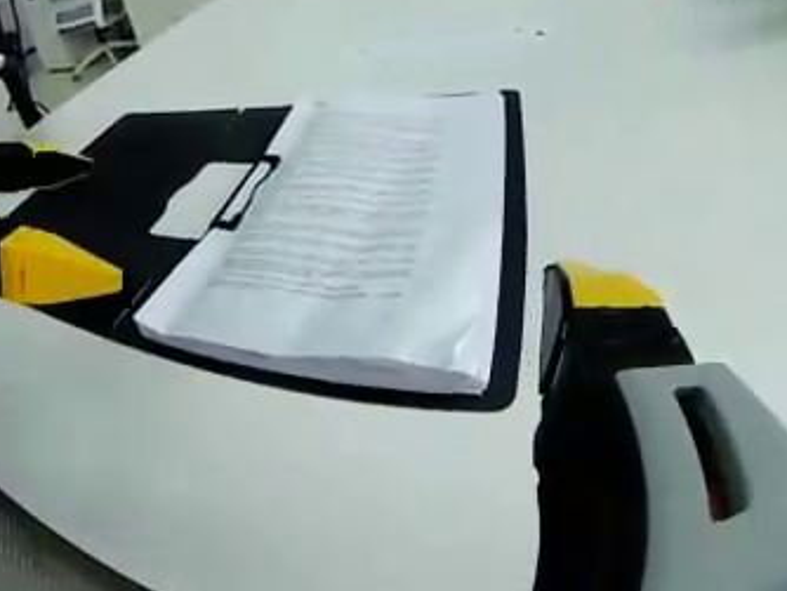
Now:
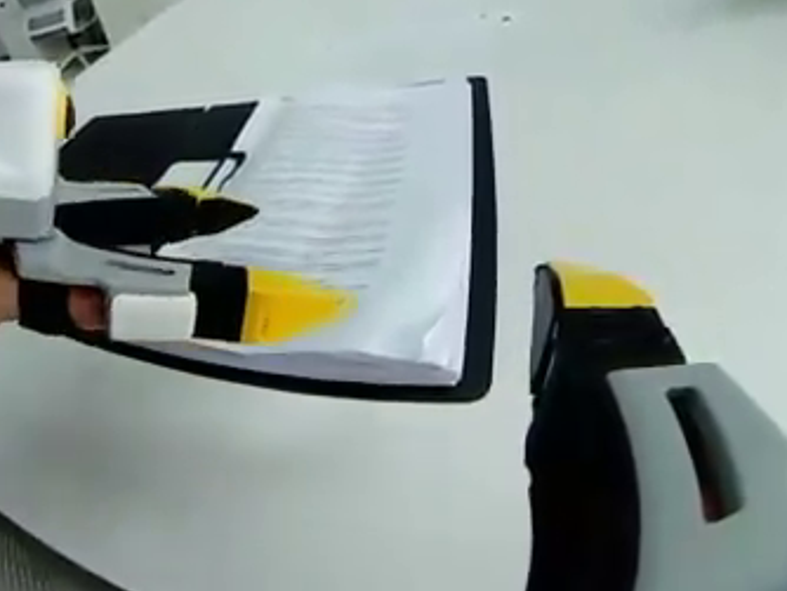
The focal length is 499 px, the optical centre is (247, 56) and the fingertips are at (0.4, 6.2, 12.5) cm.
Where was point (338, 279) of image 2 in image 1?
[370, 286]
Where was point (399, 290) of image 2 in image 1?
[430, 300]
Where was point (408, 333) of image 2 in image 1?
[439, 342]
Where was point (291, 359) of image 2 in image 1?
[319, 363]
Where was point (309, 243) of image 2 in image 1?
[342, 250]
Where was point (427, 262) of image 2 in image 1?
[458, 273]
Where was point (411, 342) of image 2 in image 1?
[441, 351]
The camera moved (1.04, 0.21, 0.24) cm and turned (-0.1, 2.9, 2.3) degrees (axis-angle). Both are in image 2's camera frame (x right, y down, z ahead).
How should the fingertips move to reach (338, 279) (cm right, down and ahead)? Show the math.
In image 1: (370, 286)
Lens distortion: too large to triangulate
Estimated depth ≈ 26.2 cm
Right of the camera ≈ 5.2 cm
Down from the camera ≈ 12.7 cm
Offset = (right, down, depth) - fingertips = (5.2, 12.7, 26.2) - (0.4, 6.2, 12.5) = (4.8, 6.5, 13.7) cm
Between the fingers? no
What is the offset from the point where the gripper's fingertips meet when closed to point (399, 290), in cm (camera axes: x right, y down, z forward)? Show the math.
In image 1: (430, 300)
Lens distortion: too large to triangulate
Estimated depth ≈ 23.7 cm
Right of the camera ≈ 8.1 cm
Down from the camera ≈ 12.5 cm
Offset = (right, down, depth) - fingertips = (8.1, 12.5, 23.7) - (0.4, 6.2, 12.5) = (7.7, 6.3, 11.2) cm
Between the fingers? no
